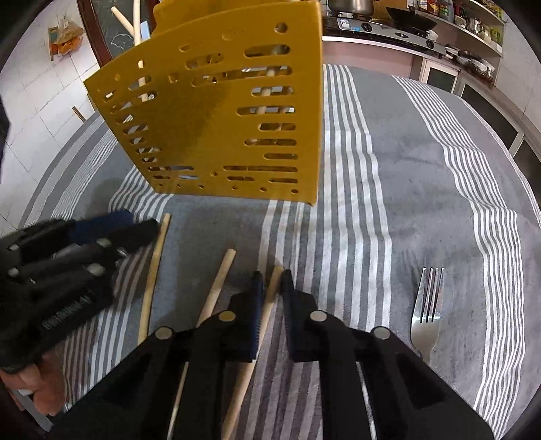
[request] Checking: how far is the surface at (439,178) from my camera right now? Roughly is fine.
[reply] 15 centimeters.
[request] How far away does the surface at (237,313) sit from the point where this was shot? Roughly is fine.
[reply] 8 centimeters.
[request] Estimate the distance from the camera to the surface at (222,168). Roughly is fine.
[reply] It's 14 centimeters away.
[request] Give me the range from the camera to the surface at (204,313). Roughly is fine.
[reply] The surface at (204,313) sits about 11 centimeters away.
